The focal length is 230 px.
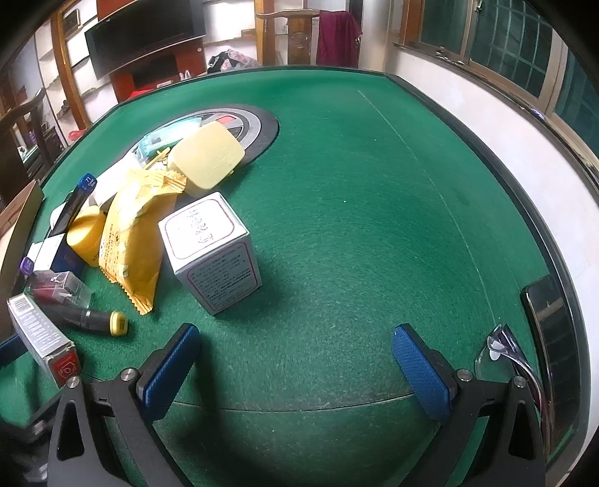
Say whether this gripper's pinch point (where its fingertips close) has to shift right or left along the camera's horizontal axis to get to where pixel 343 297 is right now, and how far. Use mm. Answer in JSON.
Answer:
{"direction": "right", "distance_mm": 26}

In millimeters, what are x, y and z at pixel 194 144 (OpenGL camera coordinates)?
(-75, 85, -143)

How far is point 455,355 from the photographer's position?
10.6 centimetres

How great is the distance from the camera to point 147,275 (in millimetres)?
112

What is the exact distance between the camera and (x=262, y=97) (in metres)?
0.32

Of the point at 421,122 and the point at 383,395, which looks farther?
the point at 421,122

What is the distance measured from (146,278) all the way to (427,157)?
291mm

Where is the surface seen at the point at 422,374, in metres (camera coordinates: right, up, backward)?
(0.050, -0.046, -0.073)

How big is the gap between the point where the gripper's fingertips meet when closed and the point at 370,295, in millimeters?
45

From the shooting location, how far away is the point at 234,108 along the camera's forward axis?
0.29 m

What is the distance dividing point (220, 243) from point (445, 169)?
0.824 feet

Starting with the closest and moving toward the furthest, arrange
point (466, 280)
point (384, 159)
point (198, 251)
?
1. point (198, 251)
2. point (466, 280)
3. point (384, 159)

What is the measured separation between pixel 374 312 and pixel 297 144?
0.18 meters

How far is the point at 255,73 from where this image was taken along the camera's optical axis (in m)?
0.44

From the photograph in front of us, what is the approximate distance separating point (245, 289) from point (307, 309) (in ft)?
0.12

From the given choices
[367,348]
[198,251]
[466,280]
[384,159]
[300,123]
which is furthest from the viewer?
[300,123]

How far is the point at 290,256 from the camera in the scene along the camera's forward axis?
0.14m

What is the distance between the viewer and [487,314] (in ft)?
0.39

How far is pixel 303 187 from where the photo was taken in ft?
0.59

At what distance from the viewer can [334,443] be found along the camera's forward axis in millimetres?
85

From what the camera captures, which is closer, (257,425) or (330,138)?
(257,425)

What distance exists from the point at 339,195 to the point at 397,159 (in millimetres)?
95

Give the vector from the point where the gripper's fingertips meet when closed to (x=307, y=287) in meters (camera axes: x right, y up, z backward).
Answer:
(0.005, 0.020, -0.004)

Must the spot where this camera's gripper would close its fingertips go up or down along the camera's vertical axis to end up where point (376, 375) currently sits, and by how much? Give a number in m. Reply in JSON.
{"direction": "down", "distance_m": 0.024}

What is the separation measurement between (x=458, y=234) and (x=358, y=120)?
202 mm

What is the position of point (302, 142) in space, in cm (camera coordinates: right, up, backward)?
(0.7, 12.3, -22.2)

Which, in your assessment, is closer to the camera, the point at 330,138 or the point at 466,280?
the point at 466,280
